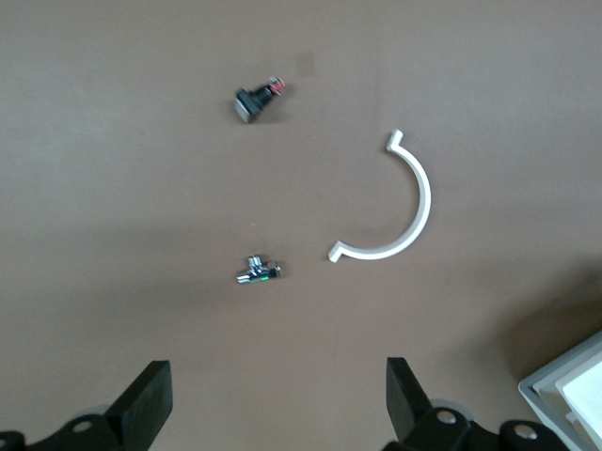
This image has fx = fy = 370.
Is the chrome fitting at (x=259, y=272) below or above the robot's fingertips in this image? above
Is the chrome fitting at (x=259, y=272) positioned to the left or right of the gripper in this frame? left
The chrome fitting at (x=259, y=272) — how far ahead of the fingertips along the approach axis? 0.338 meters
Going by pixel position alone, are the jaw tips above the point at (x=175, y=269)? no
